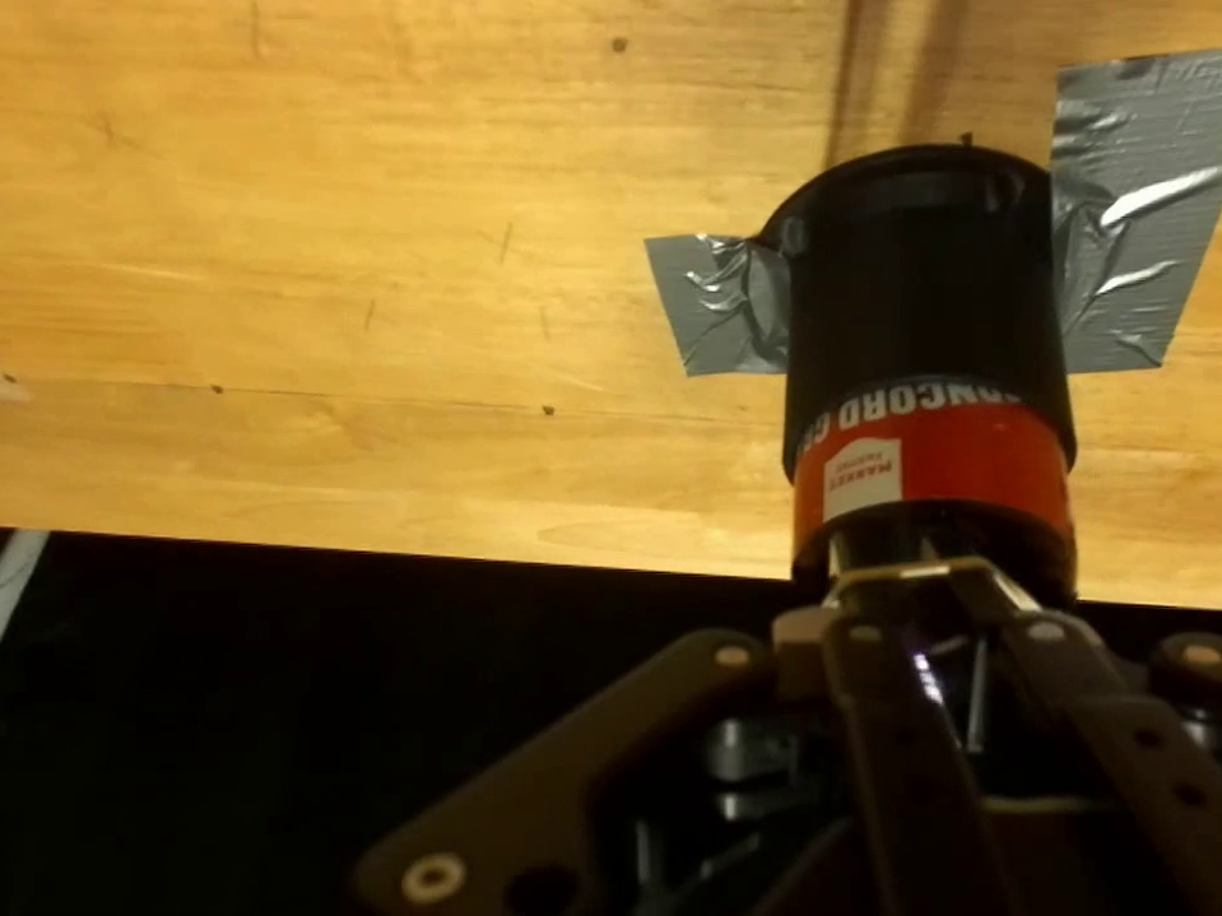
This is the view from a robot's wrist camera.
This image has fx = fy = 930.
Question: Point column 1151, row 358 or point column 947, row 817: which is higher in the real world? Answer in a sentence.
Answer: Point column 947, row 817 is higher.

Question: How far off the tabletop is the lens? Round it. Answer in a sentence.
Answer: It's 0.20 metres up.

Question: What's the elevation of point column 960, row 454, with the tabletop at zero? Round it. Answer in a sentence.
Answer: Its height is 0.09 metres.

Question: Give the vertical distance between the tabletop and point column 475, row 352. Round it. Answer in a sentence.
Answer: Its height is 0.00 metres.

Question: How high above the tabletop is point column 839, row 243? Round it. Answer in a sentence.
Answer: It's 0.02 metres up.

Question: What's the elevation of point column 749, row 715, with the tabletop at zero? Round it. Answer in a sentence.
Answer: It's 0.17 metres up.

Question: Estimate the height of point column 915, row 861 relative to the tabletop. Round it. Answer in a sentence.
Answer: Its height is 0.19 metres.

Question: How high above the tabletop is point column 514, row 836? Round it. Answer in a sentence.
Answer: Its height is 0.19 metres.

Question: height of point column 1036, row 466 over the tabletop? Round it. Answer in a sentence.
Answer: Its height is 0.09 metres.

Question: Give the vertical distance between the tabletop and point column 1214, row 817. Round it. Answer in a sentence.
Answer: Its height is 0.18 metres.

